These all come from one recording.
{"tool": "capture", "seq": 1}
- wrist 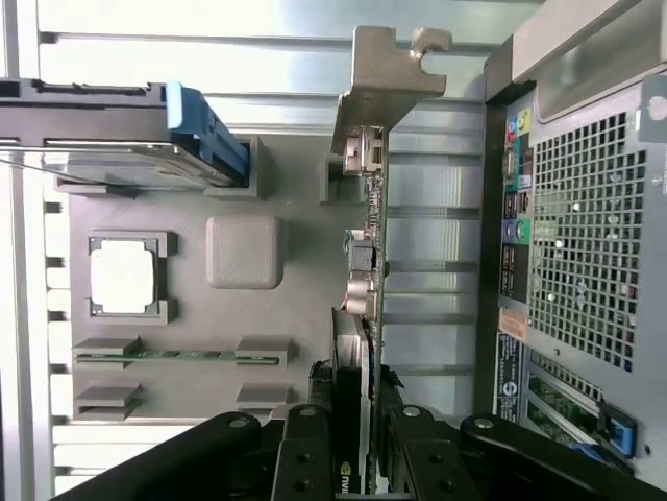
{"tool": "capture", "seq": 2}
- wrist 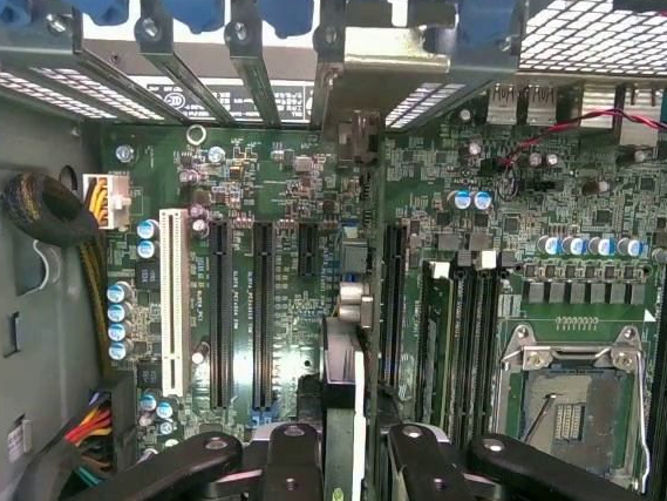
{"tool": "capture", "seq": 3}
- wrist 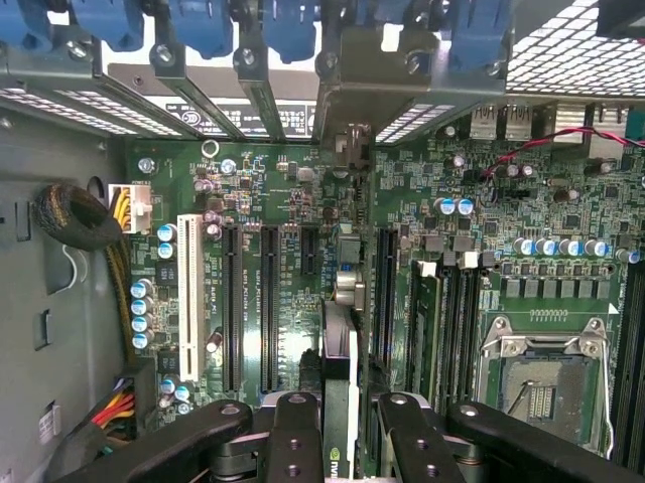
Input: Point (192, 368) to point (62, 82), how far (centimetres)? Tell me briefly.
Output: Estimated: 14.7 centimeters.
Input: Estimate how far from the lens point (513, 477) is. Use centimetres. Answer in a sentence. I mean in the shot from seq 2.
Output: That's 9.2 centimeters.
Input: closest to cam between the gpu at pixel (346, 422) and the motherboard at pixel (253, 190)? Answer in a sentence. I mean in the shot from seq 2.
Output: The gpu is closer to the camera.
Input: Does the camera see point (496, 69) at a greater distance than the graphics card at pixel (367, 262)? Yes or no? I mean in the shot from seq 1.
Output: yes
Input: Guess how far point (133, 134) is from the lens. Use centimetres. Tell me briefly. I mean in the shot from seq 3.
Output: About 18.6 centimeters from the camera.
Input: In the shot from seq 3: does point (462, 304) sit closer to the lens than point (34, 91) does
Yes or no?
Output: no
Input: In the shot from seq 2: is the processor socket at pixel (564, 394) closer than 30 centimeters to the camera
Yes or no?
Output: yes
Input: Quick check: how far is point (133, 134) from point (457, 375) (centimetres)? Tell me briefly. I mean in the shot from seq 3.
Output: Looks like 21.1 centimeters.
